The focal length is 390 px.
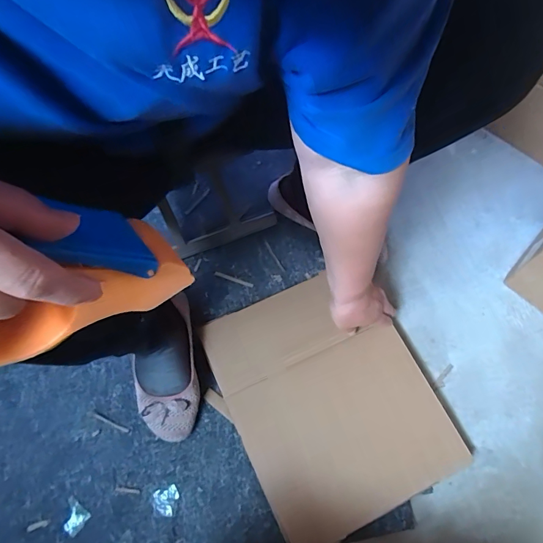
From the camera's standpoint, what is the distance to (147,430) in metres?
0.595

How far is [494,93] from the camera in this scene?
1.309ft

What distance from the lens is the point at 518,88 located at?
38.2 cm

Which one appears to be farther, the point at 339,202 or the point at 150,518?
the point at 150,518

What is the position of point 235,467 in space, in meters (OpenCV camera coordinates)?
(-0.054, 0.301, 0.559)

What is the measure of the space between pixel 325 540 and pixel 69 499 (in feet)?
1.259

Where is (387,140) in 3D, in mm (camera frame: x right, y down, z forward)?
(88, -94, 302)

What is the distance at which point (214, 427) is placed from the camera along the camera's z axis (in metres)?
0.583

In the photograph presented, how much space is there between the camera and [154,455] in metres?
0.575

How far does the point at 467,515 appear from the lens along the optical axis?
1.701ft

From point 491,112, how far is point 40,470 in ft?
2.500

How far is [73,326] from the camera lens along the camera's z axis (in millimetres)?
259

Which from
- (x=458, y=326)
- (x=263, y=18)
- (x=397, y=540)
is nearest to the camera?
(x=263, y=18)

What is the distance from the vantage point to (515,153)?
2.529 feet

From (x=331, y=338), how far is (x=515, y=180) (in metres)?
0.490

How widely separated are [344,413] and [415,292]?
261mm

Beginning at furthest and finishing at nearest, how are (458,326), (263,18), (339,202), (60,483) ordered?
(458,326) > (60,483) > (339,202) > (263,18)

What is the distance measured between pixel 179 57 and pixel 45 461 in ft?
2.023

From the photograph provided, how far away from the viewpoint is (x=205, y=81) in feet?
0.814

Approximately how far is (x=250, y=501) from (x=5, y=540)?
35.7cm

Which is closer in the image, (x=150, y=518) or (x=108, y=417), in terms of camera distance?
(x=150, y=518)

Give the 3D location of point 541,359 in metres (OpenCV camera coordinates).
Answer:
(0.450, 0.150, 0.602)
